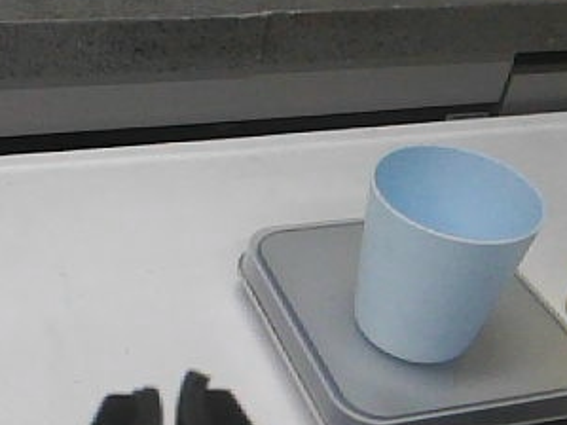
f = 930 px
From where this photo was taken, how far away is the cup @ 454,217, in centimeters? Digits only. -> 44.8
What is the real-world size of the cup @ 454,217 at its longest, in centimeters? Digits only. -> 10.0
How wide must the gripper open to fit around the cup @ 454,217, in centimeters? Digits only. -> 6.4
